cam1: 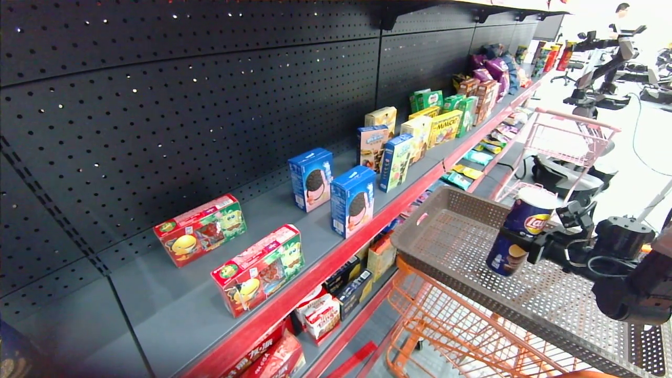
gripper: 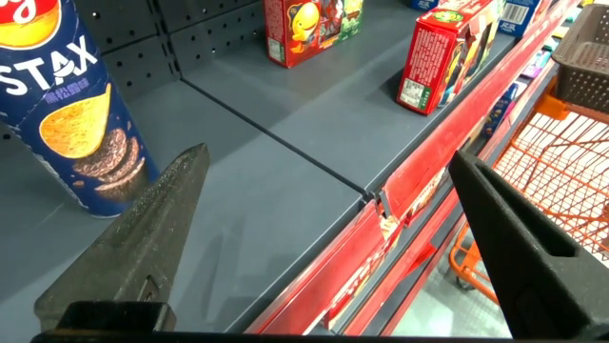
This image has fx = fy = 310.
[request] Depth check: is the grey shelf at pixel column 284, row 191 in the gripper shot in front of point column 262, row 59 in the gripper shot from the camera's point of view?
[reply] yep
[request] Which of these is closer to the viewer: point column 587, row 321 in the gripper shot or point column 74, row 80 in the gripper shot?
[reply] point column 587, row 321 in the gripper shot
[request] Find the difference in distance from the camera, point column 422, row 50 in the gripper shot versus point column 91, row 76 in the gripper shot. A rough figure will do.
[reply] ~0.10m
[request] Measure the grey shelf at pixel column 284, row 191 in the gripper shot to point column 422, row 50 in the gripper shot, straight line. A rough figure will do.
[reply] ~0.17m
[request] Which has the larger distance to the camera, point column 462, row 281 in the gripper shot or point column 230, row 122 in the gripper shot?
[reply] point column 462, row 281 in the gripper shot
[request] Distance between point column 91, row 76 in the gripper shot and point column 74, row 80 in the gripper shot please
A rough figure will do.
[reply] ~0.01m
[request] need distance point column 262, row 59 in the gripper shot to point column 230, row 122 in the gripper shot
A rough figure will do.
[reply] ~0.12m
